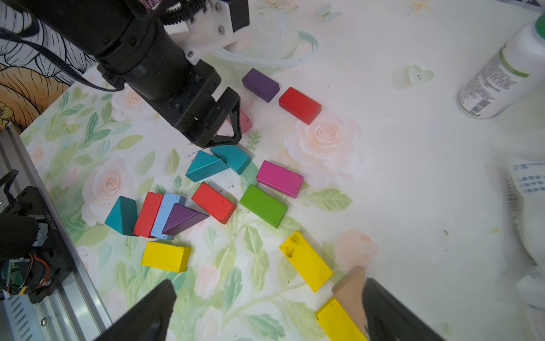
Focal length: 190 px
Where along the depth axis is the spot at column 181, row 115, counting from the camera? Round it.
18 cm.
Where along the depth axis is the spot at column 197, row 255, counting from the camera? Round it.
26 cm.
Where along the depth axis is the spot at column 233, row 256, counting from the camera? Round it.
25 cm.
Where along the depth axis is the spot at column 331, row 229, counting from the camera? Round it.
24 cm.
Where along the depth axis is the spot at column 195, row 74, counting from the camera? Round it.
19 cm.
Where along the depth axis is the spot at column 399, row 188, counting from the camera? Round it.
24 cm.
What depth would a depth sensor at the camera report for the spot at column 215, row 176? Round it.
29 cm.
Estimate the distance that separates the spot at column 195, row 74 and the spot at column 233, row 256. Round it.
20 cm.
